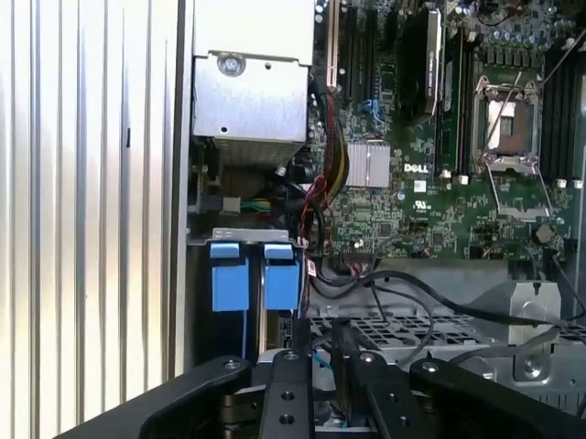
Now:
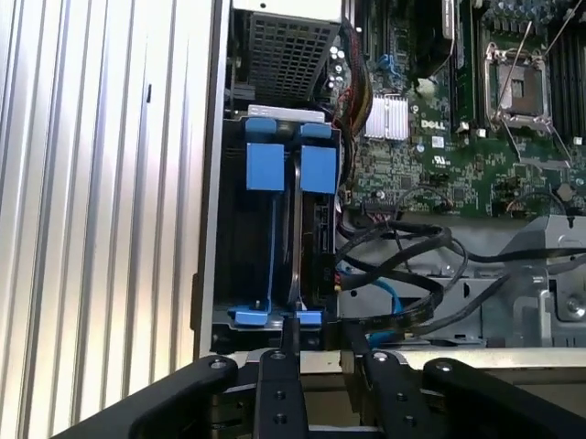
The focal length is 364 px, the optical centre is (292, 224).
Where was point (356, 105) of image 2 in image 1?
[331, 178]
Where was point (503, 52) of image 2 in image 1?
[494, 87]
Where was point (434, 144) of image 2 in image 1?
[416, 189]
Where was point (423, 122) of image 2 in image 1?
[406, 165]
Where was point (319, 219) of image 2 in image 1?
[283, 331]
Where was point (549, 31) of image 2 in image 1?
[547, 61]
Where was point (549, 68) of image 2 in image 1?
[543, 101]
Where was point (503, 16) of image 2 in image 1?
[498, 44]
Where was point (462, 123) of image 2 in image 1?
[445, 171]
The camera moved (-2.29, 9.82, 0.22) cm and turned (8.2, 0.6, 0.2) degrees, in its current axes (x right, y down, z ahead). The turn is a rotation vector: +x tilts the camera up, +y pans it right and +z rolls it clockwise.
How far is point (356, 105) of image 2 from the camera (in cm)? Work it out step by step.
In image 1: (331, 178)
Lens distortion: small
With the camera's turn undone = (331, 178) rotated by (-8.2, -0.6, -0.2) degrees = (327, 230)
Parallax in y = 230 - 105 = 125 px
Pixels from centre = 230 - 224 = 6 px
Depth = (focal length × move down - pixels from centre × move ahead) / parallax = (364 × 9.82 - 6 × 0.22) / 125 = (3574.48 - 1.32) / 125 = 3573.16 / 125 = 28.6 cm
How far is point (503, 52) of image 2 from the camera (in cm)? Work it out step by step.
In image 1: (494, 87)
Lens distortion: small
With the camera's turn undone = (494, 87) rotated by (-8.2, -0.6, -0.2) degrees = (480, 144)
Parallax in y = 144 - 52 = 92 px
Pixels from centre = 144 - 224 = -80 px
Depth = (focal length × move down - pixels from centre × move ahead) / parallax = (364 × 9.82 - (-80) × 0.22) / 92 = (3574.48 - (-17.6)) / 92 = 3592.08 / 92 = 39.0 cm
